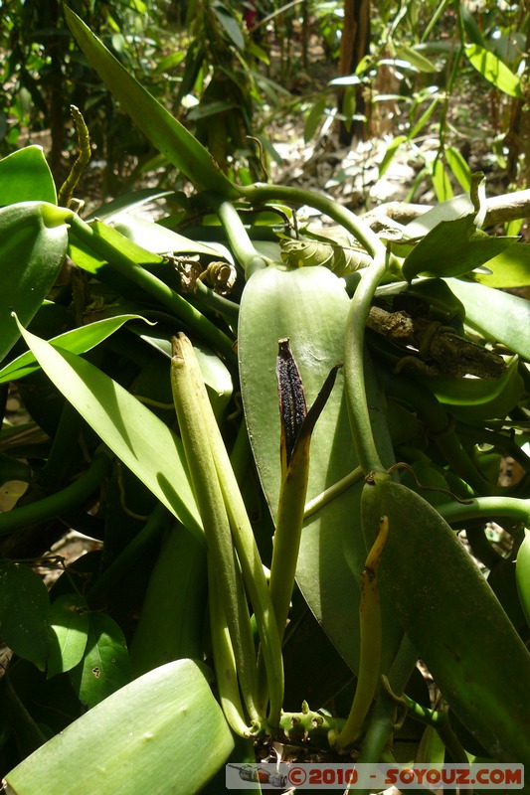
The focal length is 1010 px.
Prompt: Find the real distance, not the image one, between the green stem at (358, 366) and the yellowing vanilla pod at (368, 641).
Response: 0.121 m.

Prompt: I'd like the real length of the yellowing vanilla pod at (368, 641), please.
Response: 0.089 m.

